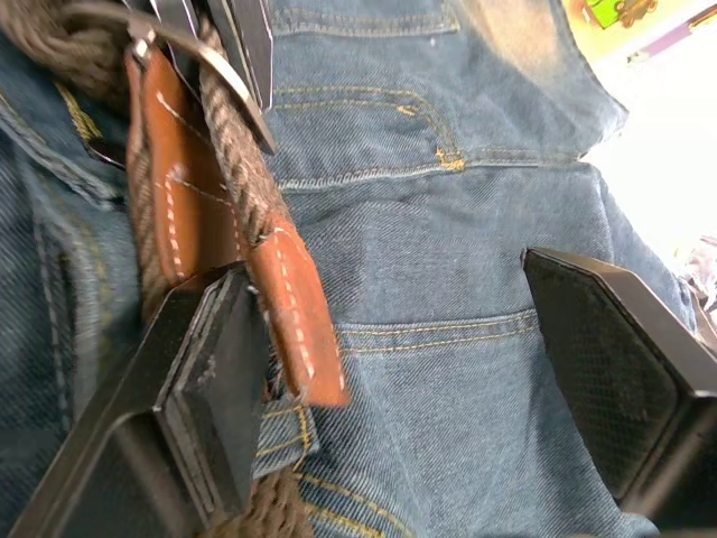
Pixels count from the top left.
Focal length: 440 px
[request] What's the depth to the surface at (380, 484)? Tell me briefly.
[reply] The range from the camera to the surface at (380, 484) is 0.136 m.
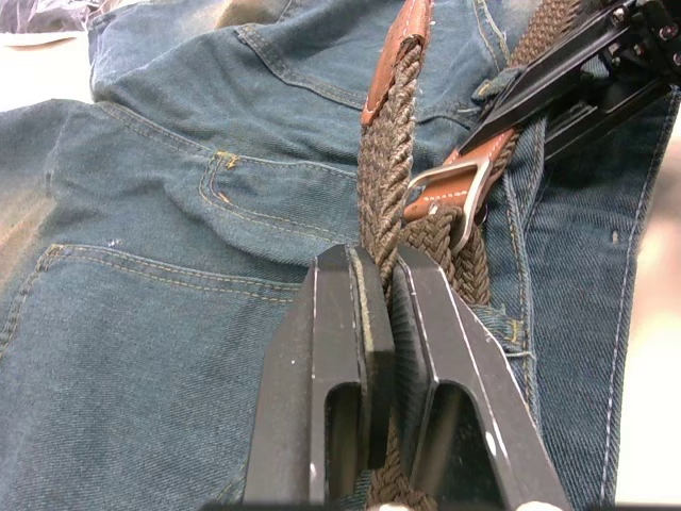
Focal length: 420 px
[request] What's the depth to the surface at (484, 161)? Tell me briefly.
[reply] The range from the camera to the surface at (484, 161) is 0.165 m.
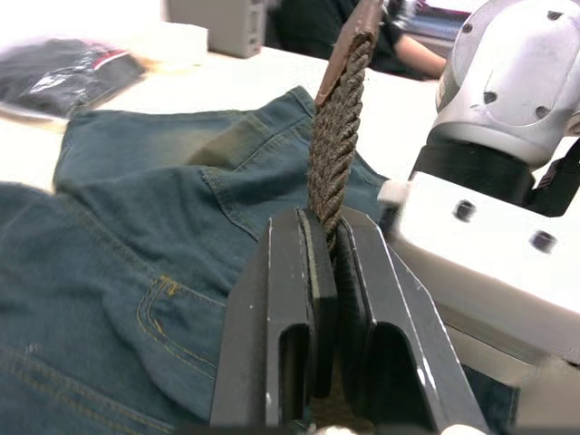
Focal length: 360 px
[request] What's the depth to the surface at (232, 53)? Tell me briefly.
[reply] The range from the camera to the surface at (232, 53) is 0.697 m.
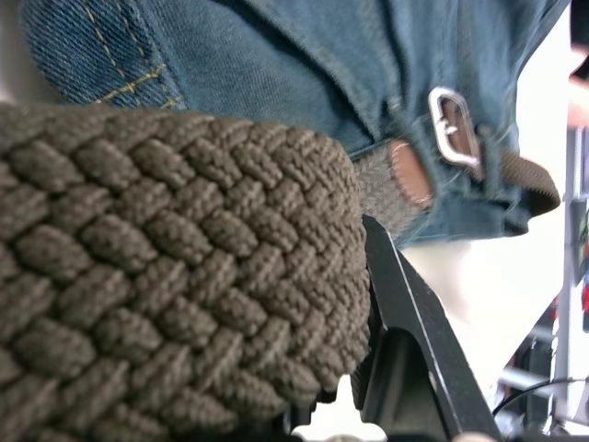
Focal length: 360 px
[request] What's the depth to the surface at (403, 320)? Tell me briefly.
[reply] The range from the camera to the surface at (403, 320) is 0.060 m.
